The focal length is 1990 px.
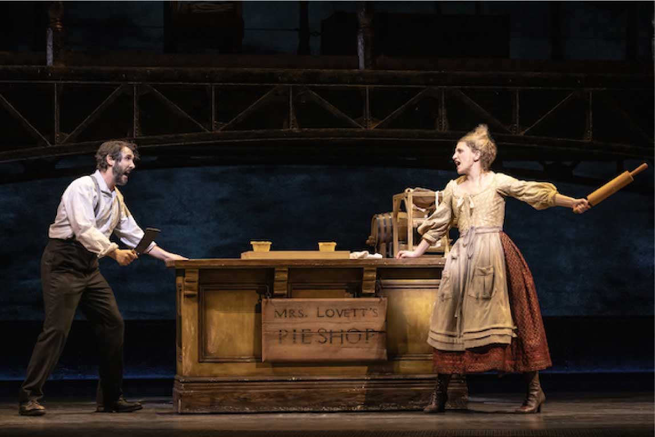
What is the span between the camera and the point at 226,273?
1191 cm

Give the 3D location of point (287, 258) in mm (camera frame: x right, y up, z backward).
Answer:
(-238, -241, -11945)

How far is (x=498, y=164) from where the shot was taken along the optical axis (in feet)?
78.6

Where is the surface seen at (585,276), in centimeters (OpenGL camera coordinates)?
(320, -73, -2472)

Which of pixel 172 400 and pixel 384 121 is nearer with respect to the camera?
pixel 172 400

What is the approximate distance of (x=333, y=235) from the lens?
78.9 ft

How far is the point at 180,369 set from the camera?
1195cm

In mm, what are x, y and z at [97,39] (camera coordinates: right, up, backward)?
(-2714, 2114, -23531)

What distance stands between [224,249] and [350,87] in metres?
5.91

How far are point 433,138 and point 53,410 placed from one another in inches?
280

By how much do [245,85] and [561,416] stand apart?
7.44 metres

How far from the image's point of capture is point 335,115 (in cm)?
1861

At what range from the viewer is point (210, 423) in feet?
35.2

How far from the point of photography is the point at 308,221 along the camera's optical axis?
949 inches

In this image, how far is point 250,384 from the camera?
1180 centimetres

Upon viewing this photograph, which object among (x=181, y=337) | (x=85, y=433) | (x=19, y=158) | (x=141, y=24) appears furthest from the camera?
(x=141, y=24)

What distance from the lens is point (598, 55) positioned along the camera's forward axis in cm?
2480

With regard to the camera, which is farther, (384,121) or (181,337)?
(384,121)

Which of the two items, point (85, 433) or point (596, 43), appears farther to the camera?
point (596, 43)

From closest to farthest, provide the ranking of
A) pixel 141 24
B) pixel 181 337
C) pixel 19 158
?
pixel 181 337, pixel 19 158, pixel 141 24

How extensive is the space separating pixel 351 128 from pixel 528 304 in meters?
8.00

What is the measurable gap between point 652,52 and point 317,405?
411 inches

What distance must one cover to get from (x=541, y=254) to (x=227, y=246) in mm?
3916
